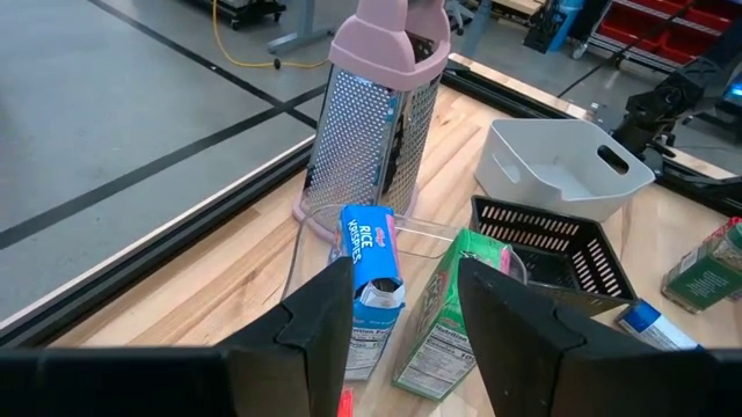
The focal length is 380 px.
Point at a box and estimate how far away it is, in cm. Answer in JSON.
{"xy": [364, 242], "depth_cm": 23.0}
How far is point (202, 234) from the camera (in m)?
0.366
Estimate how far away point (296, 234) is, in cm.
39.5
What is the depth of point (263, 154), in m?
1.810
